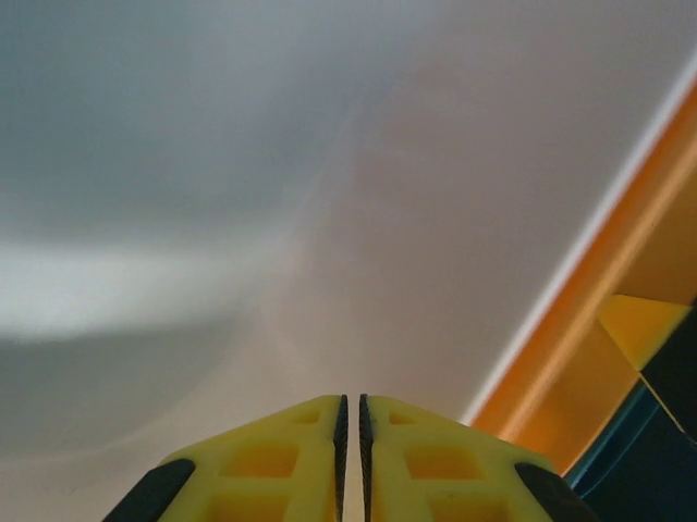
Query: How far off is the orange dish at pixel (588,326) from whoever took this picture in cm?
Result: Roughly 20.8 centimetres from the viewpoint.
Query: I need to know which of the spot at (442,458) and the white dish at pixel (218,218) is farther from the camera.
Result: The white dish at pixel (218,218) is more distant.
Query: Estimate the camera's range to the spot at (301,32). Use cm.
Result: Approximately 9.4 centimetres.
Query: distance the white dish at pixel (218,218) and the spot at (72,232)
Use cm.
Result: Looks like 3.1 centimetres.
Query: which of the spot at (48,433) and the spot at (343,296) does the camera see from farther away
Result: The farther one is the spot at (343,296).
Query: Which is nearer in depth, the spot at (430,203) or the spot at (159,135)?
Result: Pretty sure it's the spot at (159,135).
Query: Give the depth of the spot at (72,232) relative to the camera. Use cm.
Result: The camera is 8.6 centimetres from the spot at (72,232).
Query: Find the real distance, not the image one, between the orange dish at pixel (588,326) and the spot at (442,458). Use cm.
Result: Somewhere around 17.3 centimetres.
